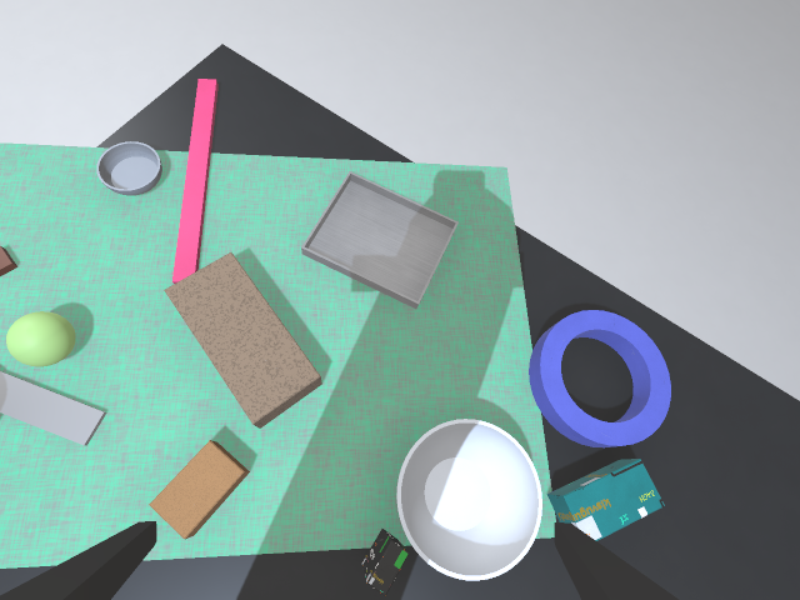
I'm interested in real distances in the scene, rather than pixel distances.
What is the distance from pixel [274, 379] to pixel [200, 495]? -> 9 centimeters
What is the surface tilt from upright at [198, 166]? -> 90°
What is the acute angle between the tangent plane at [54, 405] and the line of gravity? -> 90°
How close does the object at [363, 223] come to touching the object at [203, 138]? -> 9 centimeters
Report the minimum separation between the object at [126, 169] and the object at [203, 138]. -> 2 centimeters
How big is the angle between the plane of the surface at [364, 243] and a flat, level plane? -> 0°
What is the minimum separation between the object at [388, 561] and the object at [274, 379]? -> 11 centimeters
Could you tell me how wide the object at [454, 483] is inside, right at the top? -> 10 centimeters
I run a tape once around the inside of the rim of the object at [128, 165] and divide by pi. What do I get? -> 5 centimeters
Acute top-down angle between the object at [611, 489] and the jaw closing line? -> 22°
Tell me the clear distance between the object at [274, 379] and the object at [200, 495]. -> 3 centimeters
